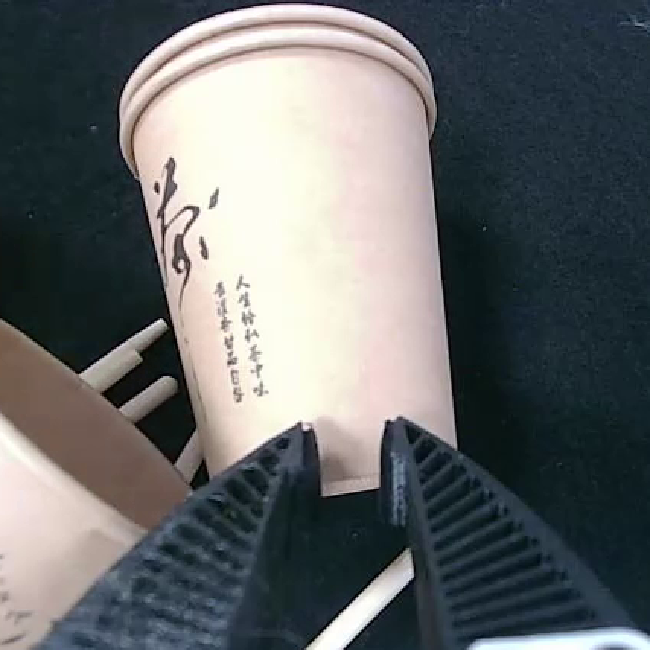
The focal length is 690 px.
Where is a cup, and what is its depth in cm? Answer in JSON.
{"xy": [296, 227], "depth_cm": 12.4}
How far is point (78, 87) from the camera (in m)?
0.21
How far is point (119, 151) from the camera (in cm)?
20.6
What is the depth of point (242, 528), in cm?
9.9
